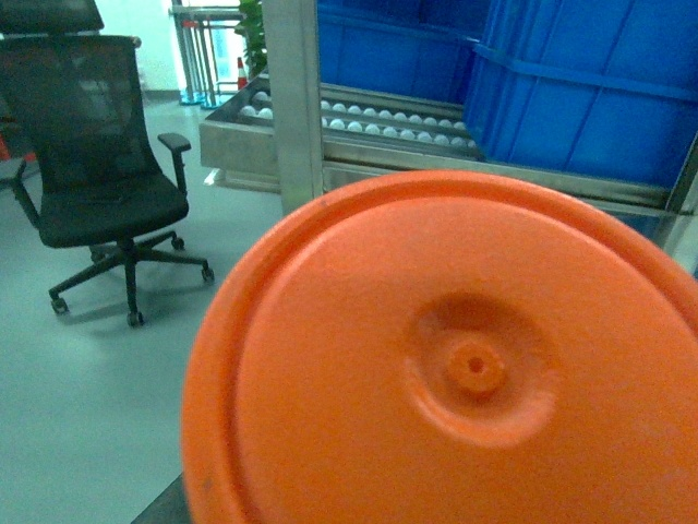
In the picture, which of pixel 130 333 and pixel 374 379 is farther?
pixel 130 333

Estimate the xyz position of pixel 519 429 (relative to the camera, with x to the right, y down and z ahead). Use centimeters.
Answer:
(2.6, 2.6, 7.0)

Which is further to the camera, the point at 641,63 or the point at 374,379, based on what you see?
the point at 641,63

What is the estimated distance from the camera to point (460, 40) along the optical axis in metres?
1.02

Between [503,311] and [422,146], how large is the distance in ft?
2.72

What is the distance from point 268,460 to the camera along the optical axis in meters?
0.07

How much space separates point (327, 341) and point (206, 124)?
66.4cm

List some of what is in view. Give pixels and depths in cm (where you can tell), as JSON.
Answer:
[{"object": "capacitor", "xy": [458, 360], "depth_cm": 7.5}, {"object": "black office chair", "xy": [105, 186]}]

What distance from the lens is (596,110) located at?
69.5 cm

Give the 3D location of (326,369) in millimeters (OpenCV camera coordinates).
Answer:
(-5, 17, 73)

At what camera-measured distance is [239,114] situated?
2.727 ft

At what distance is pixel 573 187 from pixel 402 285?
0.74m

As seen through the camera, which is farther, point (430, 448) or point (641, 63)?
point (641, 63)

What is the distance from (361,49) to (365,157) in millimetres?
523

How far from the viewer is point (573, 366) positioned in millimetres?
73

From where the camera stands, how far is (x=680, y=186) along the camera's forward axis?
2.236 ft

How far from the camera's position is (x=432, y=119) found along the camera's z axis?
1.05 meters

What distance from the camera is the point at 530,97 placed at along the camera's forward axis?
691 millimetres
